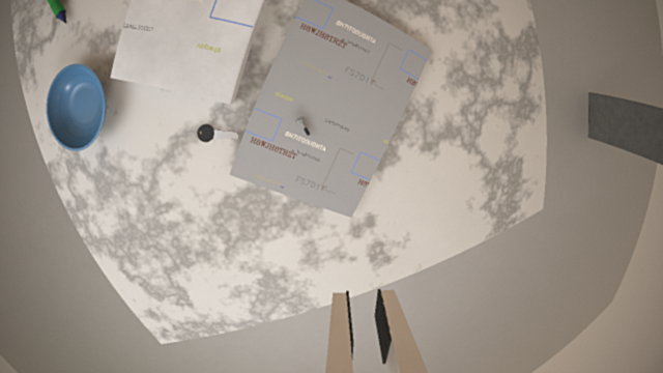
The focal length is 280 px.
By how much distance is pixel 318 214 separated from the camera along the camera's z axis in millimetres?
328

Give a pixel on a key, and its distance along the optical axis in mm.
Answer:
(213,133), 270 mm

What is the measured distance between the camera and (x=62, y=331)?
3.901ft

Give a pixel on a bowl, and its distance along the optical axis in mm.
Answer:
[76,107], 221 mm

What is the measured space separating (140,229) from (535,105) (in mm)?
575

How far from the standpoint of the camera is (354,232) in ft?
1.14

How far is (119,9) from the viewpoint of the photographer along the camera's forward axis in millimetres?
200

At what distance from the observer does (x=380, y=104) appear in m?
0.28

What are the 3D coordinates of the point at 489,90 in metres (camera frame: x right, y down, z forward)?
(0.207, -0.125, 0.312)

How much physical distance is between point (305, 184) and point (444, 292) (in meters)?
1.61

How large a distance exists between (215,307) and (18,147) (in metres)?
1.57

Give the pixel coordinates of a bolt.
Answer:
(303, 124)

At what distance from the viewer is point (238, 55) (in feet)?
0.75

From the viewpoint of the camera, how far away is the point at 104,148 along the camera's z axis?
0.25 meters

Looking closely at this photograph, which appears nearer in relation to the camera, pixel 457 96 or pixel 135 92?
pixel 135 92

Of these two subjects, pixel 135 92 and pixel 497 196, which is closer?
pixel 135 92

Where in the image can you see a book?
[338, 104]

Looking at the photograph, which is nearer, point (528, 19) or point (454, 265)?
point (528, 19)

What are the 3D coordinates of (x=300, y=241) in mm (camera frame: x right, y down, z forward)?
(-37, 68, 337)

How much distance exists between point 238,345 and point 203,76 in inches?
65.20

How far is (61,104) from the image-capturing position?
208 millimetres
